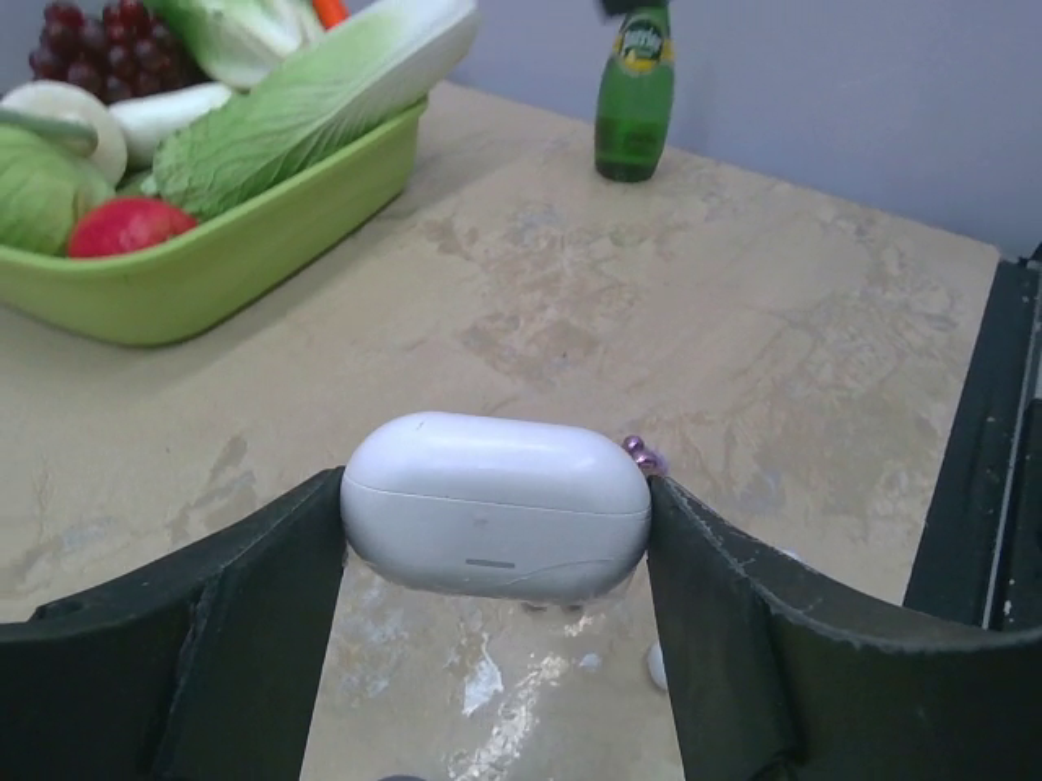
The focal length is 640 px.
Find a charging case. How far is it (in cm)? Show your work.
Location: (472, 505)
Endpoints: (340, 492), (648, 524)
Size in pixels = √((648 - 340)² + (524 - 492)²) = 310 px
Physical size ≈ 6.3 cm
Distance = focal length · physical size / size in pixels = 640 · 6.3 / 310 = 13.0 cm
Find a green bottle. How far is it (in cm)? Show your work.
Location: (635, 101)
Endpoints: (600, 87), (673, 93)
Size in pixels = √((673 - 600)² + (93 - 87)²) = 73 px
Physical size ≈ 6.5 cm
Distance = focal length · physical size / size in pixels = 640 · 6.5 / 73 = 57.0 cm
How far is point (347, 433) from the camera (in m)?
0.364
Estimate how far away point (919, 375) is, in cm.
42.2
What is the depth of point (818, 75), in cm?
59.5
